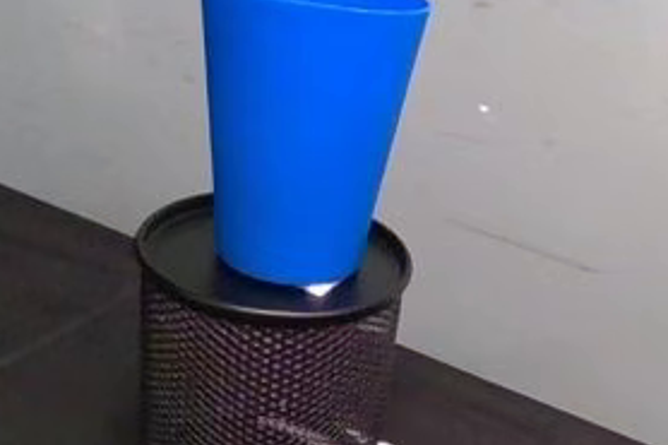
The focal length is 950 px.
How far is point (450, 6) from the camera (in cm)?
64.8
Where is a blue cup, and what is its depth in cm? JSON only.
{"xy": [308, 46], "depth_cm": 23.4}
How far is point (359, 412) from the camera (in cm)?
29.0
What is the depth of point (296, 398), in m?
0.272
